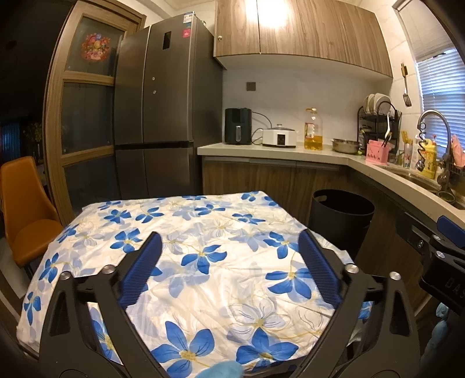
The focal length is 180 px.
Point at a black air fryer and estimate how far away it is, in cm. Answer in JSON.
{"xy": [238, 120], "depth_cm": 134.0}
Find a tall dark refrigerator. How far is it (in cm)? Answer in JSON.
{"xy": [168, 80], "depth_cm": 92.5}
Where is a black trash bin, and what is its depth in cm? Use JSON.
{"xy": [341, 215], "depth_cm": 39.6}
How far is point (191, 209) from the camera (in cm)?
57.9
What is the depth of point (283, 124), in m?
1.474
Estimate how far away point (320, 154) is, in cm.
97.6
